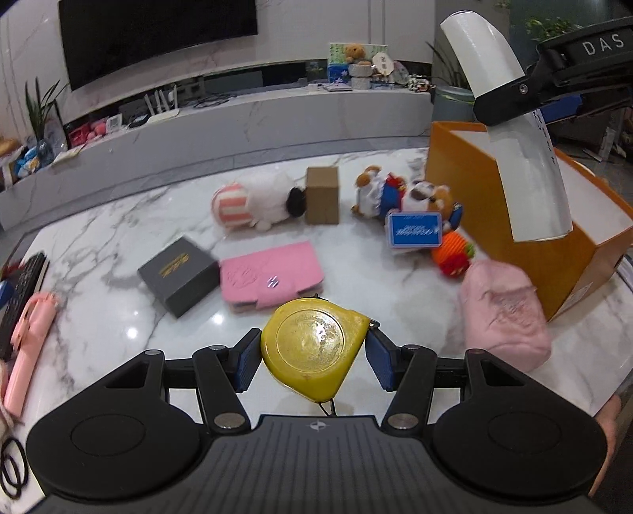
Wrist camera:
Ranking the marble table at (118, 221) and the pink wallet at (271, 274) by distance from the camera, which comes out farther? the marble table
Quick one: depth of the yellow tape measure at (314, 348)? around 12.8 centimeters
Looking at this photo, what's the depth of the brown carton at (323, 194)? around 35.0 centimeters
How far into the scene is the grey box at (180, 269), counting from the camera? around 28.4 centimeters
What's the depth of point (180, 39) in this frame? around 114.0 centimeters
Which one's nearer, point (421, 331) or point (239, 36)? point (421, 331)
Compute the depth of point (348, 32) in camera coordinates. around 140.0 centimeters
